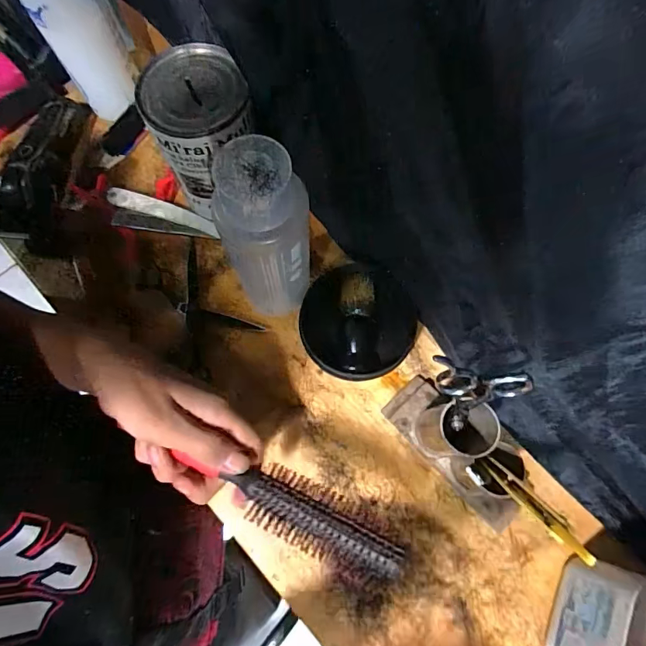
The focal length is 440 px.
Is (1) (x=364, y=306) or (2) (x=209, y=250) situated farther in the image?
(2) (x=209, y=250)

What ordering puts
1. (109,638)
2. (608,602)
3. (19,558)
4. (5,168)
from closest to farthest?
(19,558) → (608,602) → (109,638) → (5,168)

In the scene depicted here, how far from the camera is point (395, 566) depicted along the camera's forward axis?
14.19 inches

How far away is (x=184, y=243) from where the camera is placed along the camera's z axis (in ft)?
1.399

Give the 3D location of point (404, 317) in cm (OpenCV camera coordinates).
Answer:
(7.0, -0.6, 38.2)

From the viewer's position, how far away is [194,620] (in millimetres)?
409

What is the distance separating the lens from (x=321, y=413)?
39.4cm

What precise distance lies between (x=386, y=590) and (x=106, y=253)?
0.391 metres

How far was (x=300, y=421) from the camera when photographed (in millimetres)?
391

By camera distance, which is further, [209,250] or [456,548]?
[209,250]

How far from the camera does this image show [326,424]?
39.2 cm

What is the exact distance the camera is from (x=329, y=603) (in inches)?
13.88

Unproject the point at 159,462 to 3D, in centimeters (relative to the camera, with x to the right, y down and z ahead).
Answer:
(-11.1, 9.3, 29.6)

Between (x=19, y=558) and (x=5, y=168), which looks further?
(x=5, y=168)

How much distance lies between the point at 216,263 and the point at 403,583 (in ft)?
1.048

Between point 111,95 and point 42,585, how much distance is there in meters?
0.434

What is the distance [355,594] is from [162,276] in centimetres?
32.4

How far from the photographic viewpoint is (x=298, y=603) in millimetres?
355

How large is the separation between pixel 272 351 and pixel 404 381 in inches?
4.89

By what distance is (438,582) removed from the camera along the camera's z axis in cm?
35.8

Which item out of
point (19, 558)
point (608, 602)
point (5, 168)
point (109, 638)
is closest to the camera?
point (19, 558)

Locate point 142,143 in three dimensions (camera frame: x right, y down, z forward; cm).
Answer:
(-19.7, -19.5, 45.9)

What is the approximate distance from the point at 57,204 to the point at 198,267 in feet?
0.510
